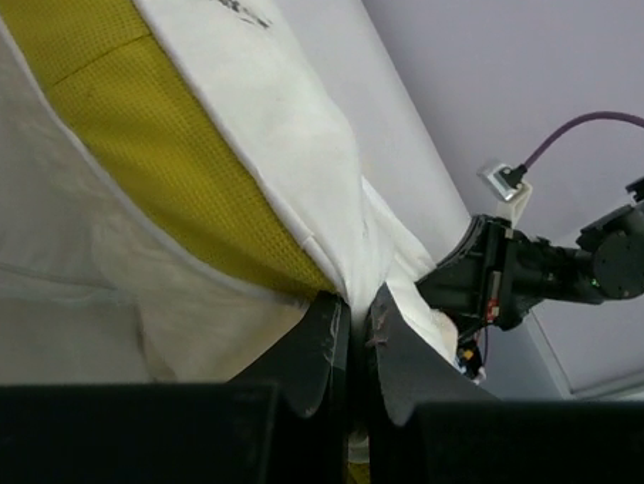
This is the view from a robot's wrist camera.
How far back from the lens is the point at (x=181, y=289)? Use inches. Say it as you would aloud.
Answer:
six inches
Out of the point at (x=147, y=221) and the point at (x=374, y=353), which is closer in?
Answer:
the point at (x=374, y=353)
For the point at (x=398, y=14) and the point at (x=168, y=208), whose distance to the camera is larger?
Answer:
the point at (x=398, y=14)
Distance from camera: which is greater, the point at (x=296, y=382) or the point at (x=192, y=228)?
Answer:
the point at (x=192, y=228)
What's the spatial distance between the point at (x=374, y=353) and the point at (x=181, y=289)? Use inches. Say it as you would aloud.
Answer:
three inches
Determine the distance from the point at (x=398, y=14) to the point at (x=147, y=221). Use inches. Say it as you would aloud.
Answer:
forty-six inches
